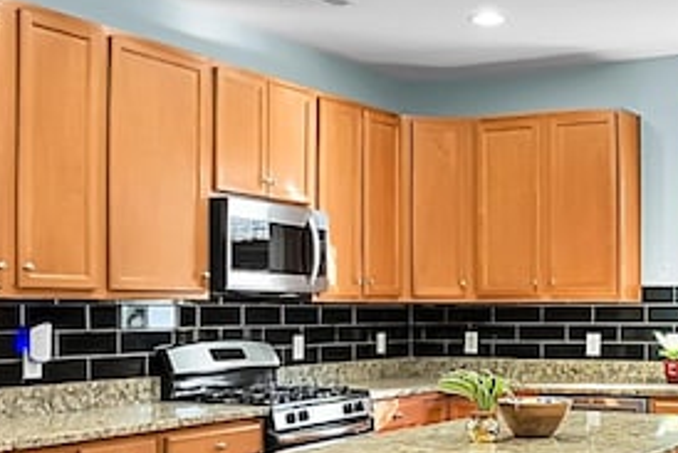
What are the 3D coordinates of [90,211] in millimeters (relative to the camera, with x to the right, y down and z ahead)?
(-899, -49, 4375)

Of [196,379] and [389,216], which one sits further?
[389,216]

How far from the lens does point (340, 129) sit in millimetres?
5787

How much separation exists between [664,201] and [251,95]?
2.30 m

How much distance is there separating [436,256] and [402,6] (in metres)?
1.57

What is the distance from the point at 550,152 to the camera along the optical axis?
5.97 meters

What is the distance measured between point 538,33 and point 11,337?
2.84 metres

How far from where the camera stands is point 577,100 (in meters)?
6.23

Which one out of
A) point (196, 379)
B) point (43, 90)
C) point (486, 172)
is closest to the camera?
point (43, 90)

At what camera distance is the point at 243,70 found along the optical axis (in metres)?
5.12

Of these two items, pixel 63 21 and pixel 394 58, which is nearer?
pixel 63 21

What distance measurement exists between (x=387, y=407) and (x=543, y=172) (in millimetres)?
1564

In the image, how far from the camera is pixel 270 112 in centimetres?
528

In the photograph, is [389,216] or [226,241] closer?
[226,241]

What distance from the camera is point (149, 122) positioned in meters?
4.64

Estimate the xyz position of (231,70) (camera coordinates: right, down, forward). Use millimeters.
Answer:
(-449, -667, 5060)

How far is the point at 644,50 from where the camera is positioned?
587 centimetres

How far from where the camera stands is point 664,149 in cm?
595

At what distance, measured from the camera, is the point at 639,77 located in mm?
6067

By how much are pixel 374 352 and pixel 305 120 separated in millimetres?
1654

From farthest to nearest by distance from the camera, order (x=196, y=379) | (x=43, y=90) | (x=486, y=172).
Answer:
(x=486, y=172)
(x=196, y=379)
(x=43, y=90)

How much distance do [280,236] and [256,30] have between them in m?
1.11

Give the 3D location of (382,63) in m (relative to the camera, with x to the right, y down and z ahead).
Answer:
(0.25, -0.90, 6.40)
